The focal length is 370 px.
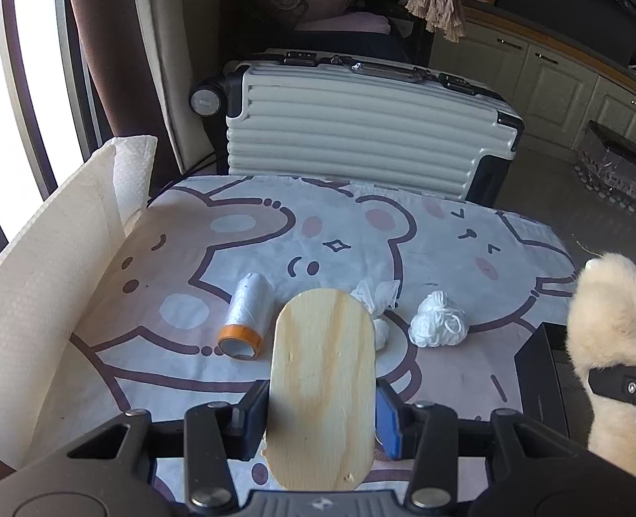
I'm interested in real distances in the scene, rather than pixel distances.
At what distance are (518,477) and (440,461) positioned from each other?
0.017 metres

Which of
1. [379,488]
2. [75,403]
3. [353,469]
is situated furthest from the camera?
[75,403]

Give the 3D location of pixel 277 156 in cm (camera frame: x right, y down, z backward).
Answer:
(-6.6, -17.0, -60.0)

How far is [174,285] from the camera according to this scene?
0.442 metres

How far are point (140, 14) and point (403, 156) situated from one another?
18.07 inches

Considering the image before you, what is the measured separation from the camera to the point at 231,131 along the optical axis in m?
0.571

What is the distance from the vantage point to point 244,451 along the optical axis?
0.309 ft

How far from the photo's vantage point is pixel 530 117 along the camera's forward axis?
1.266 metres

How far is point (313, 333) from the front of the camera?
151 mm

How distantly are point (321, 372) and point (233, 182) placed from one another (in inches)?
20.11

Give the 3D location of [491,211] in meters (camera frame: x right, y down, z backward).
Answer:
(0.301, -0.088, -0.598)

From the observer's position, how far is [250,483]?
0.276m

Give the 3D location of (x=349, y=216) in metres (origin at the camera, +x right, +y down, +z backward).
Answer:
(0.048, -0.064, -0.560)

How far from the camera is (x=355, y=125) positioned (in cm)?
55.5

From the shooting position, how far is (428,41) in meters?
1.138

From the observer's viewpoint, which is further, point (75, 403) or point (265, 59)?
point (265, 59)

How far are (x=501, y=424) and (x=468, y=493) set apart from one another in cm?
26.8

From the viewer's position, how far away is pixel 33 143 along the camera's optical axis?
15.36 inches

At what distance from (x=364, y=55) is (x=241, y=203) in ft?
1.309

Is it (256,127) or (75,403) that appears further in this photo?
(256,127)

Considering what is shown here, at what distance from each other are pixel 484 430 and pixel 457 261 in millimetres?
454

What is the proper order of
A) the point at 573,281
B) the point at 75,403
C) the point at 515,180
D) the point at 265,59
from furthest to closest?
the point at 515,180
the point at 265,59
the point at 573,281
the point at 75,403

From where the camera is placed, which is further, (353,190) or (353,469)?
(353,190)
